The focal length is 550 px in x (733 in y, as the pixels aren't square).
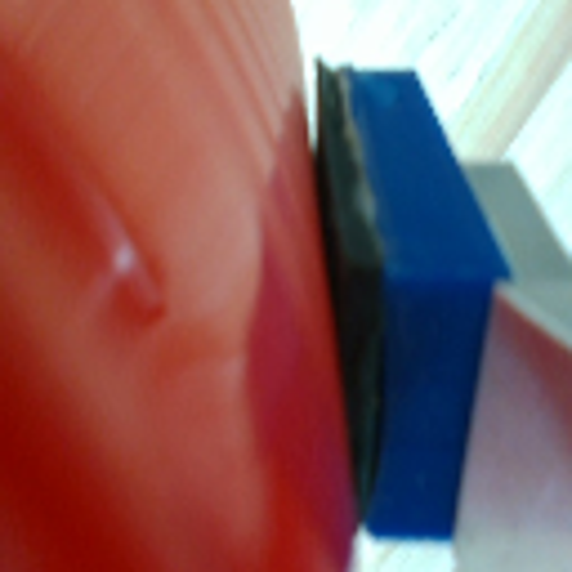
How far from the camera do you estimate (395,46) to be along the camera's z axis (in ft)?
0.911

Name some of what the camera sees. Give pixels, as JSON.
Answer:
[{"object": "red cup", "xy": [158, 292]}]

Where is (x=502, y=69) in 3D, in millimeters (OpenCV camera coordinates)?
(112, -84, 289)

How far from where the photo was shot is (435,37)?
0.915ft

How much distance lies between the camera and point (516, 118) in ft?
0.982

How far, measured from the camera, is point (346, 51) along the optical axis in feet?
0.903

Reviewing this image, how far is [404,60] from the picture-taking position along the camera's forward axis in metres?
0.281

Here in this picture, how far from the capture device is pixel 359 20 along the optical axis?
27.1 centimetres

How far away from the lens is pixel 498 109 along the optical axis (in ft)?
0.972

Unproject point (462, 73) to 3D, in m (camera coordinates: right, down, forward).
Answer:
(0.091, -0.082, 0.287)

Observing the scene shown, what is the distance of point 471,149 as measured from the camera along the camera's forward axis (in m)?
0.302

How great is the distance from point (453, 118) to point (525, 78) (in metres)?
0.040

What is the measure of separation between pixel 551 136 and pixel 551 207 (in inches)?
1.28

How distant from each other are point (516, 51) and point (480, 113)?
2.8cm

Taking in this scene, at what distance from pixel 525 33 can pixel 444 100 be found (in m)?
0.046
